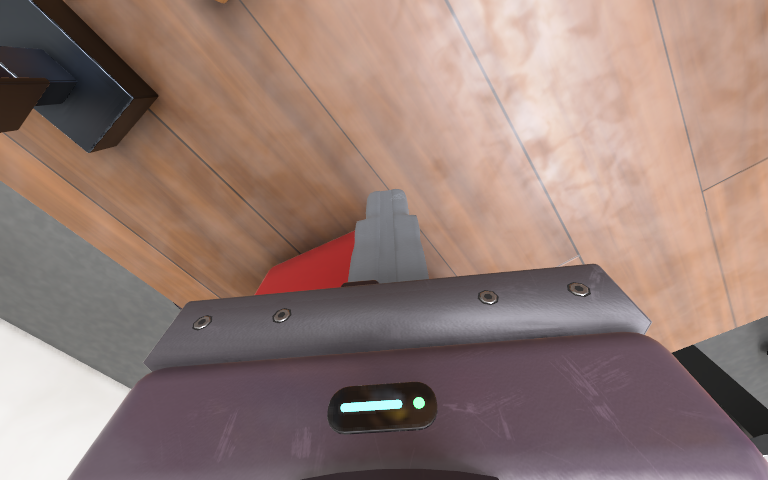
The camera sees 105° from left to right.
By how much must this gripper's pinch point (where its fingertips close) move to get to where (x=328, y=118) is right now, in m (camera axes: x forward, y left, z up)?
(0.135, 0.058, 0.104)

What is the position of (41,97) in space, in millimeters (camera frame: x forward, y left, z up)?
(237, 273, 114)

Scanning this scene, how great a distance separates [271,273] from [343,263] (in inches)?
4.61

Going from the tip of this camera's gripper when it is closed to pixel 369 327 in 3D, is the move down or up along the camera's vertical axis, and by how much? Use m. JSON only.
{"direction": "down", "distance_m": 0.038}

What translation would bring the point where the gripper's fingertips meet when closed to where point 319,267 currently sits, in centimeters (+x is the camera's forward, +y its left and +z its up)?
(14.6, 6.9, -4.7)

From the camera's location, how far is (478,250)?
372 millimetres

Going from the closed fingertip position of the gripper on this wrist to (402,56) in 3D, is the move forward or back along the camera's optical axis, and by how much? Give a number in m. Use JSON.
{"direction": "forward", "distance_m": 0.110}

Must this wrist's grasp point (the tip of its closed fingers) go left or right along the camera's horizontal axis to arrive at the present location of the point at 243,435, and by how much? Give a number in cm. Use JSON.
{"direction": "left", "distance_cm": 2.6}

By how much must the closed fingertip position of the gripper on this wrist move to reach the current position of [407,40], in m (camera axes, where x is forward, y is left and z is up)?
(0.104, -0.019, 0.161)

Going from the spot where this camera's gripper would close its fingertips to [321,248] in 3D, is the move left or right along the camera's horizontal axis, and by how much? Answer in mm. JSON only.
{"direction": "left", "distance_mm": 76}

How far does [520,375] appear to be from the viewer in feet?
0.175

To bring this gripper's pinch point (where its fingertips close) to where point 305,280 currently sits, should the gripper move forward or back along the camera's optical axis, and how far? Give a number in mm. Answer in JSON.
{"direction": "forward", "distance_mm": 136}

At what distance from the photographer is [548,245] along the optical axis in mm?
369

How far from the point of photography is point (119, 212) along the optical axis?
34.9 cm

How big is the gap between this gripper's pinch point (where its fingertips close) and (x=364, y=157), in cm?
17.1

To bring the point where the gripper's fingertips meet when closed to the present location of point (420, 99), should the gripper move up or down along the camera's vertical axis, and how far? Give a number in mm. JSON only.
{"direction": "up", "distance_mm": 119}

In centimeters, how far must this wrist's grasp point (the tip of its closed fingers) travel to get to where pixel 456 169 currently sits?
18.7

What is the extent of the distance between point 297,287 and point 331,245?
68 mm

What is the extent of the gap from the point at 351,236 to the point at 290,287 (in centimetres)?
8.6

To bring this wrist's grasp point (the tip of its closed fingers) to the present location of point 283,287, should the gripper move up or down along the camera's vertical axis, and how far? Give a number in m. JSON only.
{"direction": "down", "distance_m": 0.068}
